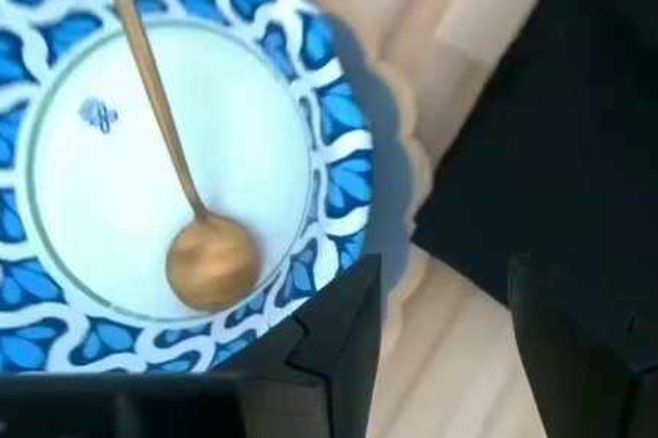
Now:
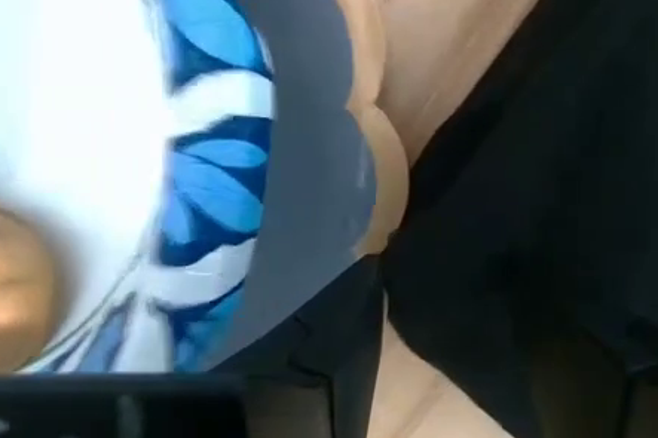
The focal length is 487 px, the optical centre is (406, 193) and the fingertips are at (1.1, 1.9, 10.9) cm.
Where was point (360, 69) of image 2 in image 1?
[405, 117]
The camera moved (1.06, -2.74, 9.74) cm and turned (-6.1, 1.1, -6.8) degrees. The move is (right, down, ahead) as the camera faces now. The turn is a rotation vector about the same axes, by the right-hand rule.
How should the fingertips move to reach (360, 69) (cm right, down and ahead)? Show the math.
In image 1: (405, 117)
Lens distortion: small
With the camera's turn undone = (405, 117) rotated by (6.1, -1.1, 6.8) degrees = (408, 63)
Disparity in x = 408 - 360 = 48 px
Pixels from centre = 408 - 406 = 2 px
Depth = (focal length × move right - pixels from centre × move ahead) / disparity = (487 × 1.06 - 2 × 9.74) / 48 = (516.22 - 19.48) / 48 = 496.74 / 48 = 10.3 cm
Right of the camera = (x - centre x) × depth / focal length = (360 - 406) × 10.3 / 487 = -1.0 cm
Down from the camera = (y - centre y) × depth / focal length = (69 - 193) × 10.3 / 487 = -2.6 cm
From the fingertips = (right, down, depth) - fingertips = (-1.0, -2.6, 10.3) - (1.1, 1.9, 10.9) = (-2.1, -4.5, -0.6) cm
Is that point where the fingertips would close? no
